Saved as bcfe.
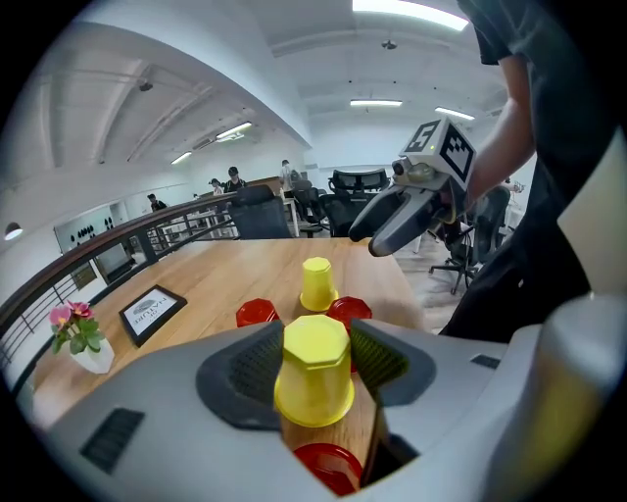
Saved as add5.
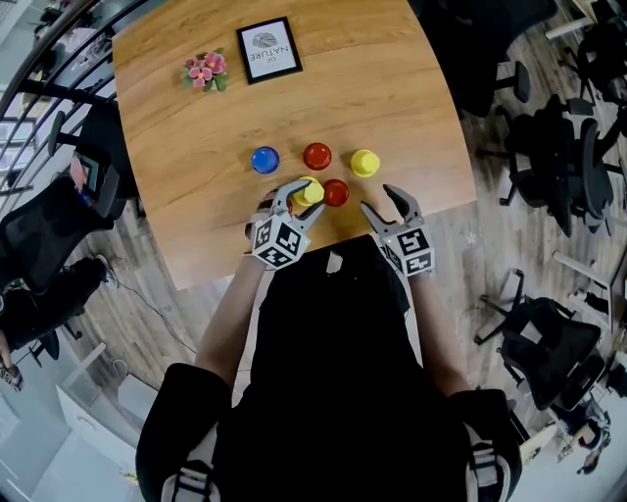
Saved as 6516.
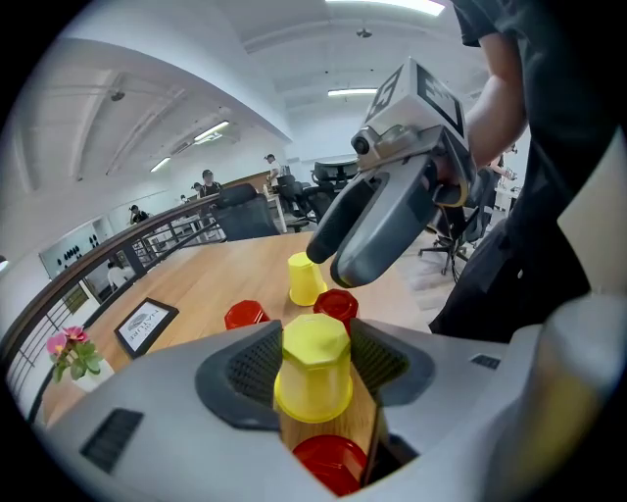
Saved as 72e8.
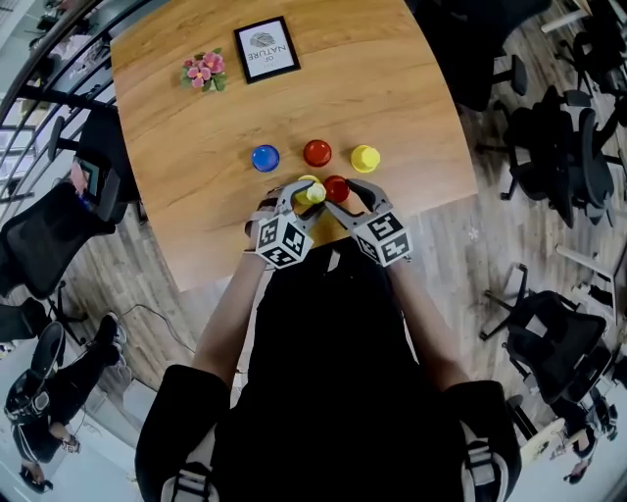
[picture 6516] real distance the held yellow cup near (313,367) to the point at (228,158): 552 centimetres.
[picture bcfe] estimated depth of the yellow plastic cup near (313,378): 9 centimetres.
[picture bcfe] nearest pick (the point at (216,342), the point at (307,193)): The point at (216,342).
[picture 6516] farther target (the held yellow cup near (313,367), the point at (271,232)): The point at (271,232).
